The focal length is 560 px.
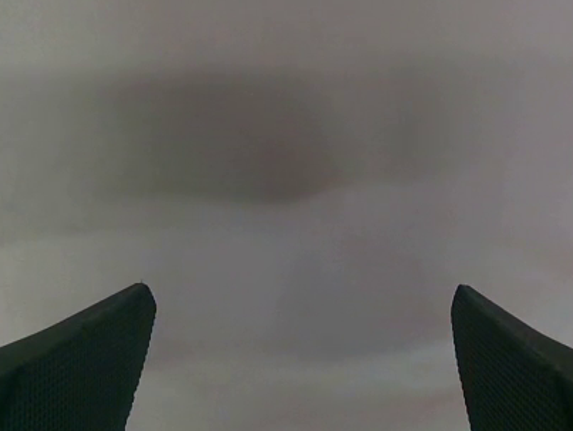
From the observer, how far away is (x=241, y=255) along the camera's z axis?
0.182 m

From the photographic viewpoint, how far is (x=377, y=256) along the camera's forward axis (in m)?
0.190

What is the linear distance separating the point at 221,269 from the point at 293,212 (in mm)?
30

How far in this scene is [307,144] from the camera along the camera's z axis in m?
0.172

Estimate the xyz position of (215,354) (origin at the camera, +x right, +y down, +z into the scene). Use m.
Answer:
(-0.025, 0.049, 0.195)

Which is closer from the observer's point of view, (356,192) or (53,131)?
(53,131)

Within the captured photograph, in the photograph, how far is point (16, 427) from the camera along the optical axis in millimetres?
87

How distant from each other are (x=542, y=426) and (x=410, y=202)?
4.13 inches

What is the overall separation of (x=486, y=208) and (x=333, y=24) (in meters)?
0.081

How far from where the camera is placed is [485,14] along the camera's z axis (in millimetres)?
164

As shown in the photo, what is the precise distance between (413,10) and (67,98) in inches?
3.96

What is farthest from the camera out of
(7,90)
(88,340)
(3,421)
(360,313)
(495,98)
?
(360,313)

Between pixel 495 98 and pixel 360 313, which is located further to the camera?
pixel 360 313

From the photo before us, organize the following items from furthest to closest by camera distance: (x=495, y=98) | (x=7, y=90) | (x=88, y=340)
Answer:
1. (x=495, y=98)
2. (x=7, y=90)
3. (x=88, y=340)

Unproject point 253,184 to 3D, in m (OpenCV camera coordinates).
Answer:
(-0.010, -0.010, 0.174)

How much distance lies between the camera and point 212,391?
20.1 cm

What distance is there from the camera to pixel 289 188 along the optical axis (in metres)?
0.176

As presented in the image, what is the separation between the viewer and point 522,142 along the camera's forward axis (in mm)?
182

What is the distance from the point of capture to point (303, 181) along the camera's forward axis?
6.93 inches

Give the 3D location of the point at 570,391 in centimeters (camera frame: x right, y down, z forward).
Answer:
(4.1, 2.6, 7.8)

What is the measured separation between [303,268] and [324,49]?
71 millimetres

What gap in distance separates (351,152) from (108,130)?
0.072m

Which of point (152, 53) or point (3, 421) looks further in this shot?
point (152, 53)
